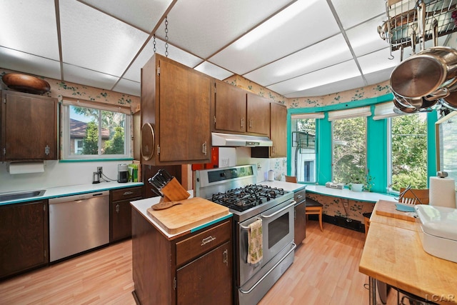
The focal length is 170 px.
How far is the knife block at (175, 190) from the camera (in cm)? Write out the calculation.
Edge pixels: (170, 180), (187, 199)
Actual span ≈ 24.8 cm
Span in the image = √((187 - 170)² + (199 - 180)²) = 25 px
Depth = focal length × actual span / span in the image = 170 × 24.8 / 25 = 168.6 cm
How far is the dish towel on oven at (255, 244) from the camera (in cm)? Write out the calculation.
Edge pixels: (254, 221), (254, 264)
Actual span ≈ 38.2 cm
Span in the image = 264 - 221 = 43 px
Depth = focal length × actual span / span in the image = 170 × 38.2 / 43 = 151.0 cm
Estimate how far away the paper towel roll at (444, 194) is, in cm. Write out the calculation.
Edge pixels: (443, 177), (443, 207)
Actual span ≈ 22.7 cm
Span in the image = 207 - 177 = 30 px
Depth = focal length × actual span / span in the image = 170 × 22.7 / 30 = 128.6 cm
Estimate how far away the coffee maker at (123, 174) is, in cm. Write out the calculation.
Edge pixels: (123, 163), (123, 183)
Actual span ≈ 33.2 cm
Span in the image = 183 - 163 = 20 px
Depth = focal length × actual span / span in the image = 170 × 33.2 / 20 = 282.2 cm
